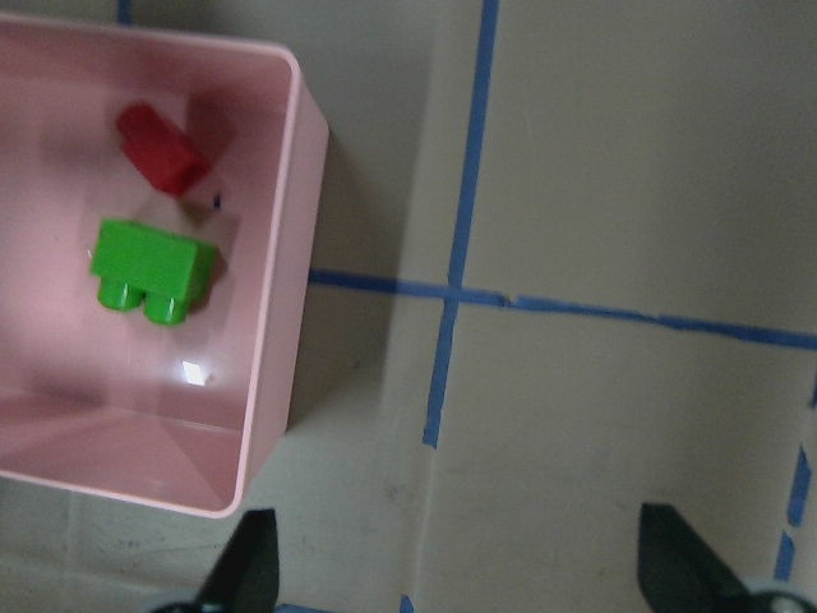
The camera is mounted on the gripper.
(1) How far above or below the gripper's pointing line is the green block at (160, 267) in the wrist camera image in cm?
Solution: up by 5.8
(2) Estimate the camera's range to the green block at (160, 267). Measure in cm.
Solution: 37.0
(3) Is the green block at (160, 267) positioned to the left or right of the gripper in this frame?
Solution: left
